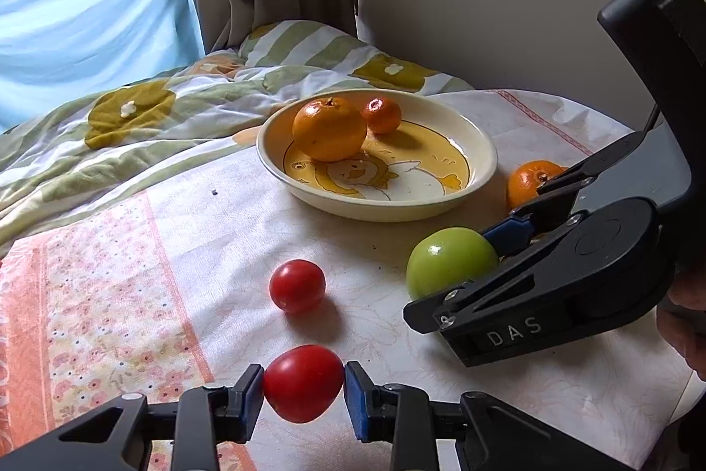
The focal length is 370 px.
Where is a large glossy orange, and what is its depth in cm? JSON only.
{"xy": [329, 129], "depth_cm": 27.8}
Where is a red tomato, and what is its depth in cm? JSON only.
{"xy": [304, 379], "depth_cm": 13.6}
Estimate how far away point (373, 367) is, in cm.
19.8
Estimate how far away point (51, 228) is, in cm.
62.0
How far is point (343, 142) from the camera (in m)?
0.285
